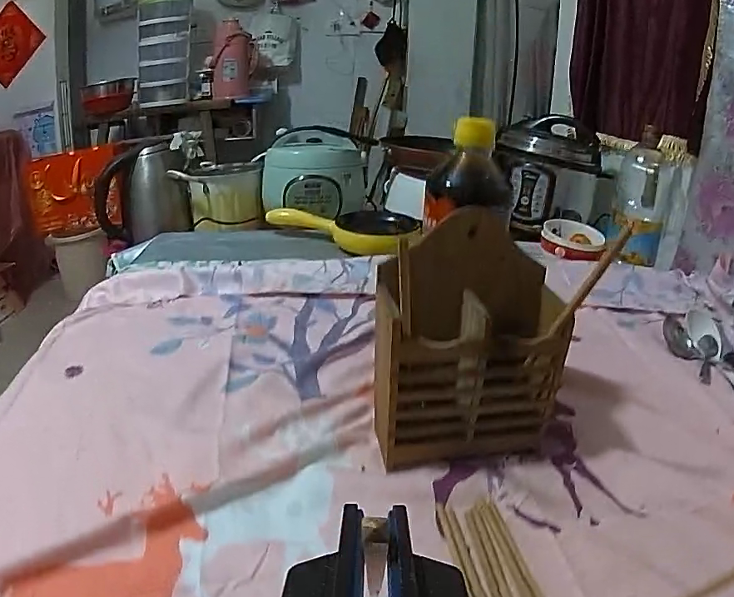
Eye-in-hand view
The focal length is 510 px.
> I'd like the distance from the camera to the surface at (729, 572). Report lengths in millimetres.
Approximately 281 mm
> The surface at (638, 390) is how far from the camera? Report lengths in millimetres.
Approximately 507 mm
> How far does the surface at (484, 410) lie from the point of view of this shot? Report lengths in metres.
Approximately 0.393 m
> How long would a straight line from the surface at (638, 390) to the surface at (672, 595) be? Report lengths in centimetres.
Approximately 27.2 cm
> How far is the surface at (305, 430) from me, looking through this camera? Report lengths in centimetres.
Approximately 43.2 cm
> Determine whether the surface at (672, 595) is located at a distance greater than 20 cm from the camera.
Yes
